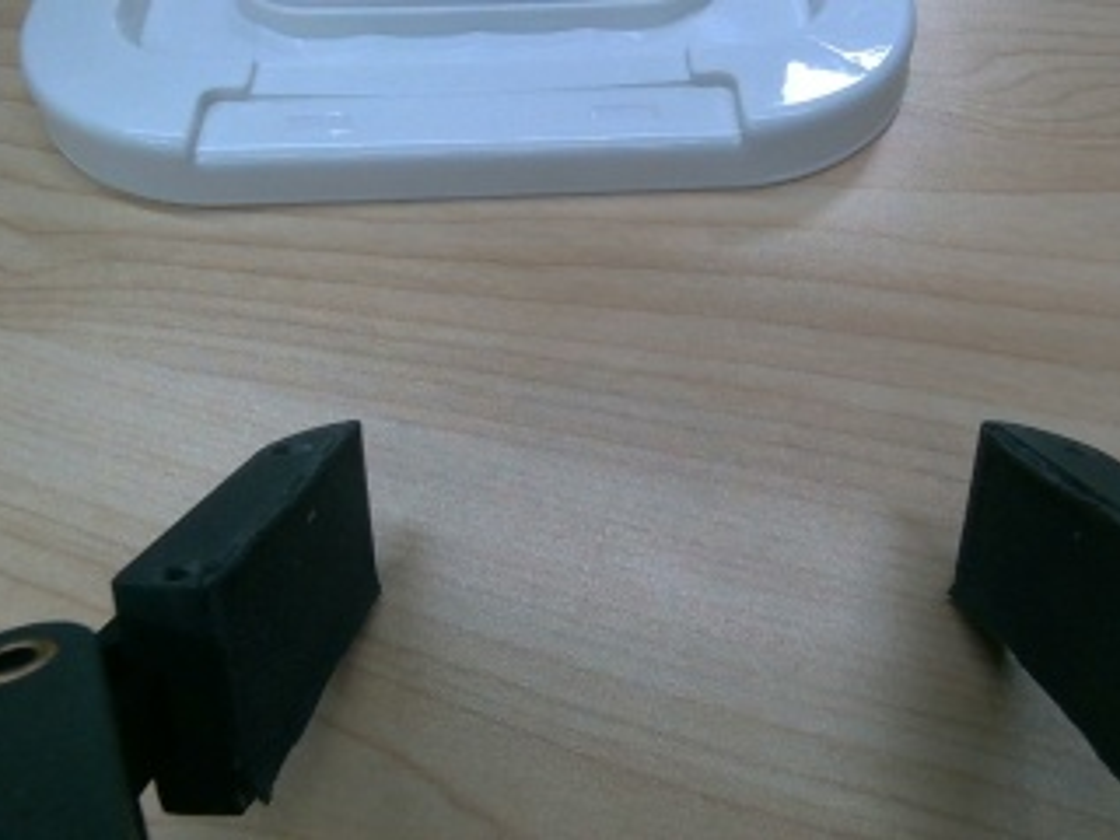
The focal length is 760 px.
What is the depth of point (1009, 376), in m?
0.118
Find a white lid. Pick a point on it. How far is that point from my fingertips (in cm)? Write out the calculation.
Where the fingertips would meet: at (663, 464), depth ≈ 11.2 cm
White lid: at (222, 99), depth ≈ 13.2 cm
Forward = object depth - fingertip depth = 13.2 - 11.2 = 2.0 cm
Right of the fingertips ≈ -7.5 cm
Down from the fingertips ≈ -6.2 cm
Distance = √(forward² + right² + down²) = √(2.0² + (-7.5)² + (-6.2)²) = 9.9 cm
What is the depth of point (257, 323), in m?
0.123
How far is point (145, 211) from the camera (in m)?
0.134
